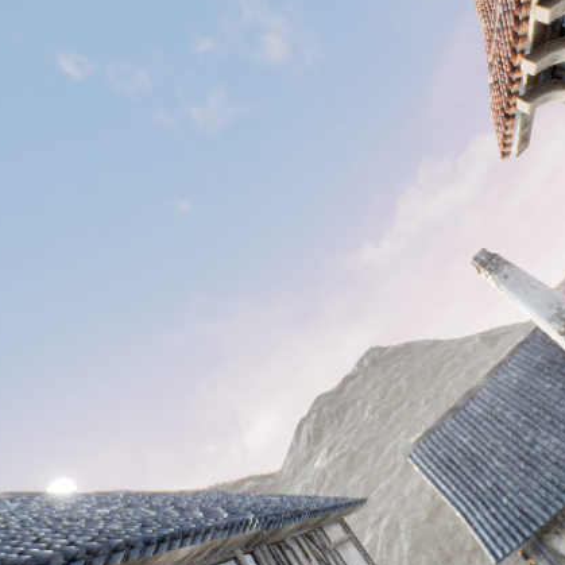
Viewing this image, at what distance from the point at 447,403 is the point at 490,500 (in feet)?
236

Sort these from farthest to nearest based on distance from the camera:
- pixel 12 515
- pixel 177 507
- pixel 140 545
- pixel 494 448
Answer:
1. pixel 494 448
2. pixel 177 507
3. pixel 12 515
4. pixel 140 545

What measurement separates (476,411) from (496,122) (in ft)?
30.5

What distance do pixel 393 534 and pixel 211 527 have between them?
167 ft

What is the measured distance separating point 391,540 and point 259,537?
48.6m

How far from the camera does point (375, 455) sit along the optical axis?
76.8 m

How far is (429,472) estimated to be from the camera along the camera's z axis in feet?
38.5

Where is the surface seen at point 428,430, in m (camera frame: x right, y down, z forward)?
(4.36, 4.37, 12.69)

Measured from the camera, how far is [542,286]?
33.7 ft

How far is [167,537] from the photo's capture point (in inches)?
138

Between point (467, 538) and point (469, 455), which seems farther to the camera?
point (467, 538)

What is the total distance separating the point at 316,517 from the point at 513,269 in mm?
7594

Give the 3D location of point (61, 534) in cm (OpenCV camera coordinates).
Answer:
(-163, 187, 337)

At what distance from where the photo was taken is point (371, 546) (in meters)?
48.4

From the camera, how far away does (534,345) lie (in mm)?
12450

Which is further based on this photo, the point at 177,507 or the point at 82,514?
the point at 177,507

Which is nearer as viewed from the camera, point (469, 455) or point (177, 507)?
point (177, 507)

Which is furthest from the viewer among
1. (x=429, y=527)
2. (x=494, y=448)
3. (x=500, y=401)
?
(x=429, y=527)

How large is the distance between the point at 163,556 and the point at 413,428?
79152 mm

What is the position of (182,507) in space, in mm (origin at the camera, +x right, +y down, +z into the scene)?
(-1359, 3128, 6191)

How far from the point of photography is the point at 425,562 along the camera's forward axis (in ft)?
127

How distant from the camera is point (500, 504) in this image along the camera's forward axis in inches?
386

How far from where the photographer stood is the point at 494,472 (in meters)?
10.6
